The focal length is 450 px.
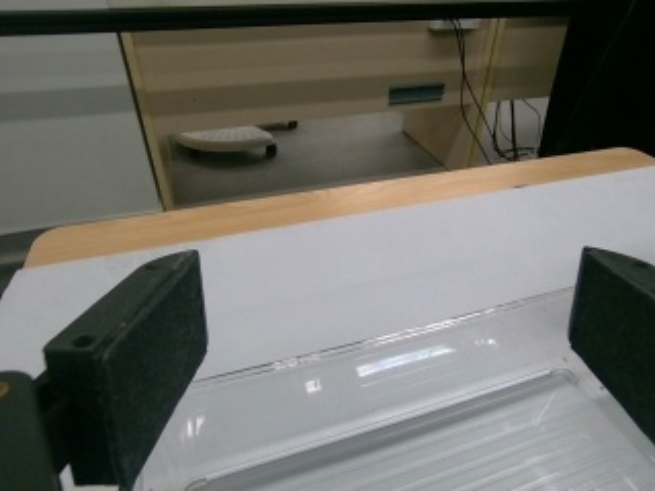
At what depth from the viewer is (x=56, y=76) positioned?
1193 mm

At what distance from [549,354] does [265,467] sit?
20.6cm

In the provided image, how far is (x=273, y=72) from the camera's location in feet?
4.449

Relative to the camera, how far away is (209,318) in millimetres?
339

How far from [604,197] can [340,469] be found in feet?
1.416

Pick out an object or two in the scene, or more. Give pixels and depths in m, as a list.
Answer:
- white worktop [400, 254]: 0.404 m
- tray [439, 408]: 0.272 m

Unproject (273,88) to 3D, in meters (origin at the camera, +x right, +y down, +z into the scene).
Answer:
(-0.168, -0.488, 1.388)

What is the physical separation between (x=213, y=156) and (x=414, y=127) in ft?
3.093

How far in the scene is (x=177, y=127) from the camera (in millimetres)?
1374

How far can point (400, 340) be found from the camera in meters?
0.317

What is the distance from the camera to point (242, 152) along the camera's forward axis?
2018 millimetres

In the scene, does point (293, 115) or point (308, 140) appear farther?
point (308, 140)

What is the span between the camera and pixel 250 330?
330 mm

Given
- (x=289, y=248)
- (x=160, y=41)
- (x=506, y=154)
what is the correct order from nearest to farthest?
1. (x=289, y=248)
2. (x=160, y=41)
3. (x=506, y=154)

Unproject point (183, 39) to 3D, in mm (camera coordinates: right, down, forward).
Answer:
(-397, -568, 1233)

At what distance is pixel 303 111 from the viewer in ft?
4.809

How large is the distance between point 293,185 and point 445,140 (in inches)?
26.91

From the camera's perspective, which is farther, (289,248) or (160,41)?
(160,41)
